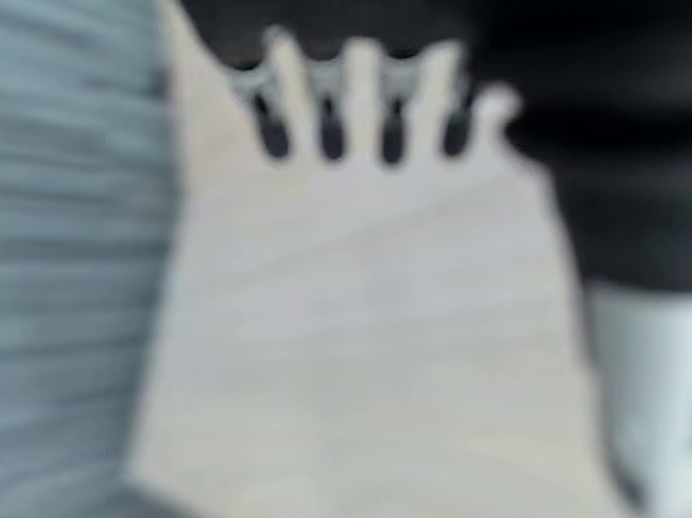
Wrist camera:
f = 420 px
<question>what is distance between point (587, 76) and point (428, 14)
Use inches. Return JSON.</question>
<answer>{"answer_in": 1.1}</answer>
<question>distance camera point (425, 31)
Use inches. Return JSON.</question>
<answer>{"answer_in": 3.0}</answer>
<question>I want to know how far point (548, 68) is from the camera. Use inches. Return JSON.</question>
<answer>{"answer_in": 2.5}</answer>
